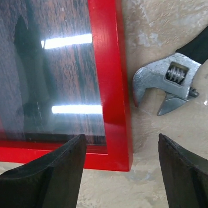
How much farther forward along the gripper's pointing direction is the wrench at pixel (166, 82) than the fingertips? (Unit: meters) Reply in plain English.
The gripper's remaining advance to be level with the wrench at pixel (166, 82) is 0.041 m.
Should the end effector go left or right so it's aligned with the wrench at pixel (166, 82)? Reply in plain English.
The wrench at pixel (166, 82) is positioned to the gripper's right.
